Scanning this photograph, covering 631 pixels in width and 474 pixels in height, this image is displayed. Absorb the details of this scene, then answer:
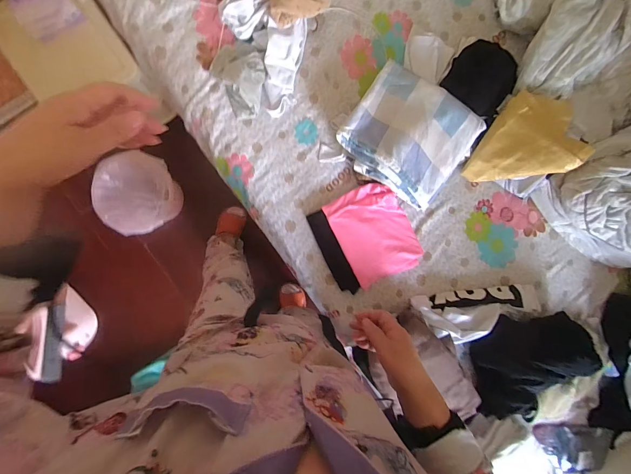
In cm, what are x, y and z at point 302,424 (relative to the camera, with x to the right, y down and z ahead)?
(-1.1, 16.0, 27.3)

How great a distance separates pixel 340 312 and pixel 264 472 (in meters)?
0.687

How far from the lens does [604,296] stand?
0.962 m

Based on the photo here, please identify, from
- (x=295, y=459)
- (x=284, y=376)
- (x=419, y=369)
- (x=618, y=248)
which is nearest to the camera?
(x=295, y=459)

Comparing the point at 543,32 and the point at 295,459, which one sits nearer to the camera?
the point at 295,459

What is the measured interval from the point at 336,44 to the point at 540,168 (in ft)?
2.096

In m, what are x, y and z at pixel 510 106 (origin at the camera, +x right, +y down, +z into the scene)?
(0.520, -0.348, 0.852)

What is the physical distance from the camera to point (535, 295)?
3.052 feet

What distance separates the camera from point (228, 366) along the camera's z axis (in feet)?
1.103

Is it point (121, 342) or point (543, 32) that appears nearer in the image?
point (543, 32)

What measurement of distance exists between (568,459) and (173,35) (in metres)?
1.681

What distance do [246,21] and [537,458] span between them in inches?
56.77

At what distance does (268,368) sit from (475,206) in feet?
2.638

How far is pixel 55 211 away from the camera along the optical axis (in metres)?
1.160

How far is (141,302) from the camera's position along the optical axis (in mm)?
1306

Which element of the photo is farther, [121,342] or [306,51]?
[121,342]

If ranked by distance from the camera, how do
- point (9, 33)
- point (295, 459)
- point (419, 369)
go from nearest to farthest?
point (295, 459) < point (419, 369) < point (9, 33)

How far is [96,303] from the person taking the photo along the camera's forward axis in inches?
49.89

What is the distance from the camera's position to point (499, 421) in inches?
34.63

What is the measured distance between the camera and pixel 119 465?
0.735 feet

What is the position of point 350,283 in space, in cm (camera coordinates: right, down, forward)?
(9.3, 12.5, 85.3)

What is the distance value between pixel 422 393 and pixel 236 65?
0.800m

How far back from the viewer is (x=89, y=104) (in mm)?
271
